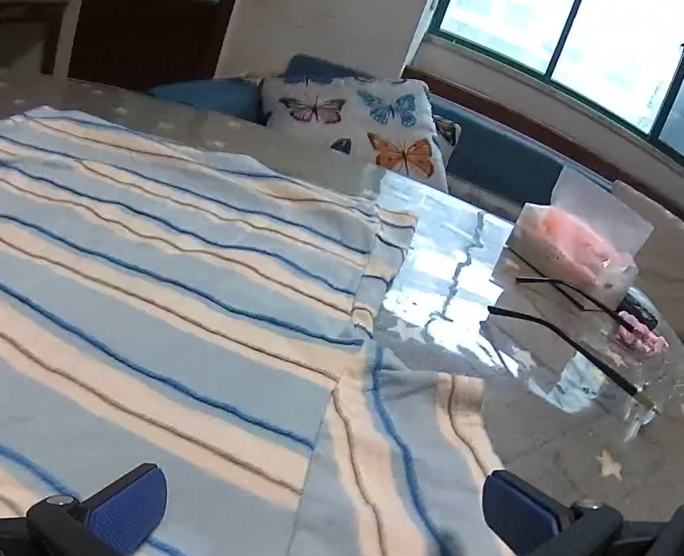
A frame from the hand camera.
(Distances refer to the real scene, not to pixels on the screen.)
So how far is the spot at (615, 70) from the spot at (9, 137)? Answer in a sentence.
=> The estimated distance from the spot at (9, 137) to the spot at (615, 70) is 2908 mm.
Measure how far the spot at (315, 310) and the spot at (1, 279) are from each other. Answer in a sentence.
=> As the crow flies, the spot at (315, 310) to the spot at (1, 279) is 169 mm.
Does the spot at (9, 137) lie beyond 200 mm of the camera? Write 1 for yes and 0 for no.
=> 1
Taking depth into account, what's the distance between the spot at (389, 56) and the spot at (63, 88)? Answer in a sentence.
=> The actual distance between the spot at (389, 56) and the spot at (63, 88) is close to 1618 mm.
